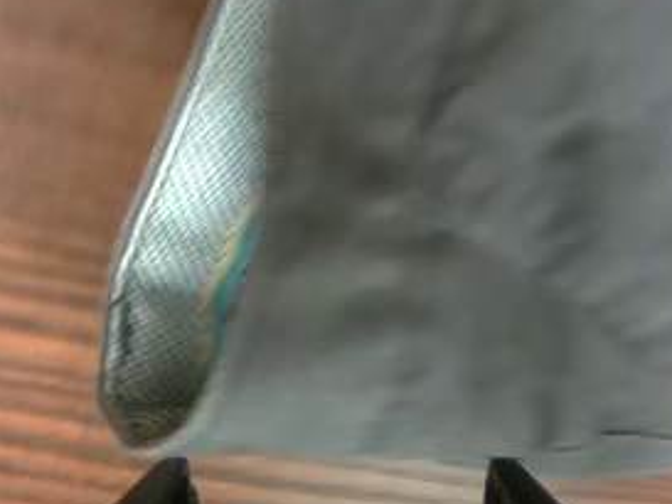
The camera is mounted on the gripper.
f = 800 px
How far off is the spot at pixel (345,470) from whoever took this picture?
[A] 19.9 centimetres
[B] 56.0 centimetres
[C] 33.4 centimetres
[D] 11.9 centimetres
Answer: [A]
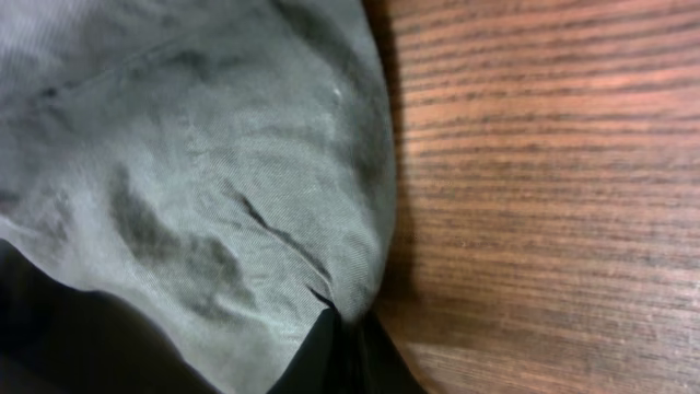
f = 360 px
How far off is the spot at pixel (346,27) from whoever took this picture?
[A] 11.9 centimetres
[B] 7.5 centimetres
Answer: [B]
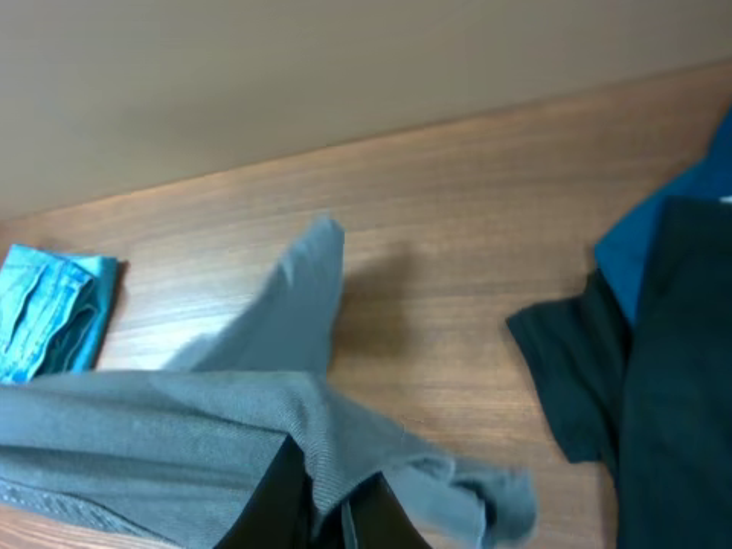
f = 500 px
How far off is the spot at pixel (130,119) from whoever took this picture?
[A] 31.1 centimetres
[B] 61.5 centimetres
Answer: [B]
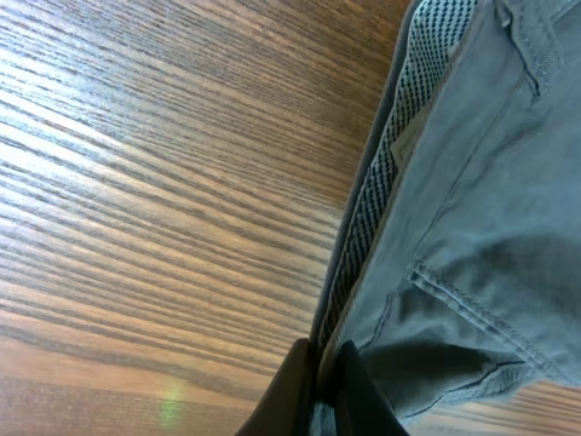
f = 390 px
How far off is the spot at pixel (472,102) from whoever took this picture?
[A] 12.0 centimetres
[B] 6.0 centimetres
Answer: [A]
